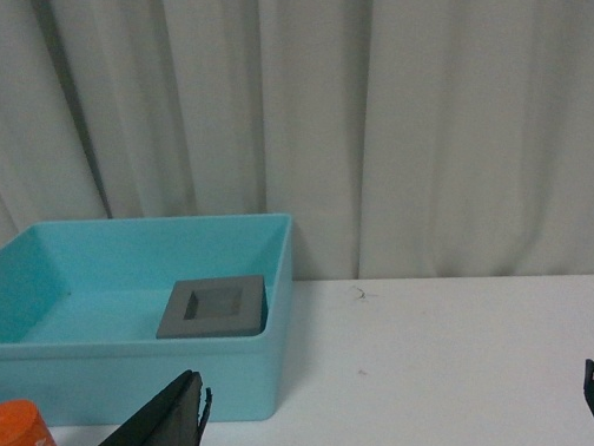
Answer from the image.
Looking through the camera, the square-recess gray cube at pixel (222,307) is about 0.455 m away.
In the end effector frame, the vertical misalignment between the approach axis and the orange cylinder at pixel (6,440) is 0.186 m down.
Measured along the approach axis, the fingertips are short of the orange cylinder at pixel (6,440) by 0.135 m.
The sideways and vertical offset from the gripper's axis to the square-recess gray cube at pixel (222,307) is 0.122 m to the left and 0.191 m down.
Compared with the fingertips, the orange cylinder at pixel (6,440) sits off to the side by 0.231 m to the left.
